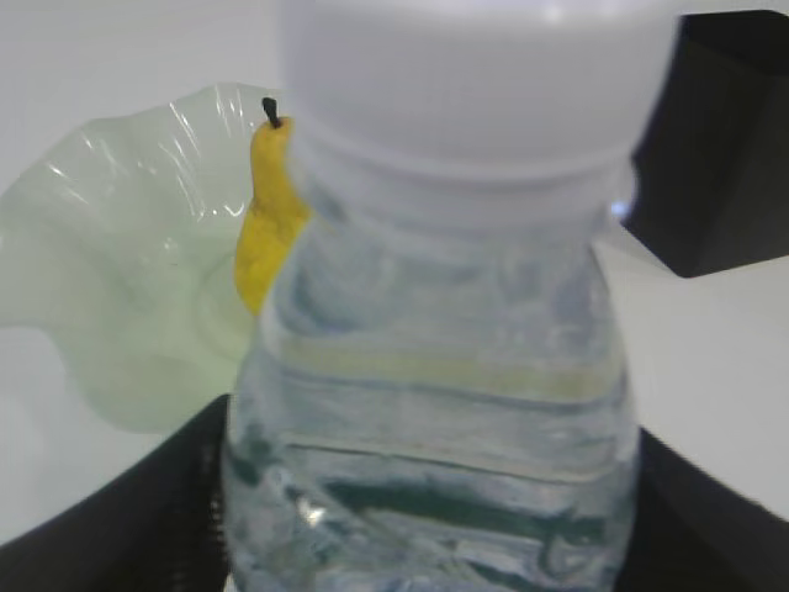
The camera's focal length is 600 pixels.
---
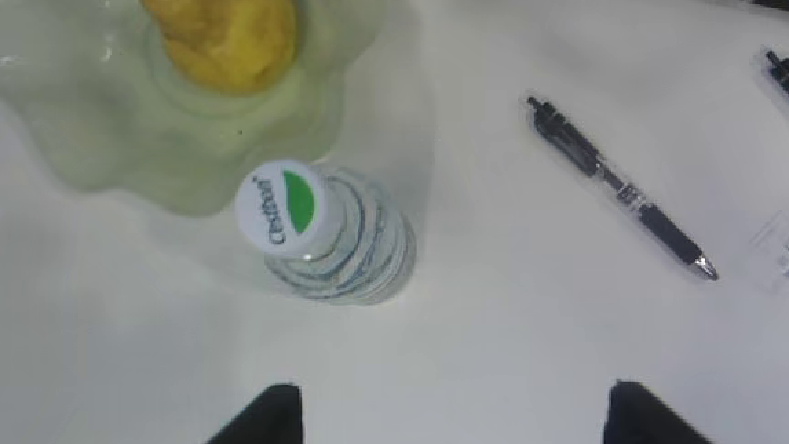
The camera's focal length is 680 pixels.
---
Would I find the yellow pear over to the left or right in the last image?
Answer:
left
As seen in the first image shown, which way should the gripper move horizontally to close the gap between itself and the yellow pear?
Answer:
left
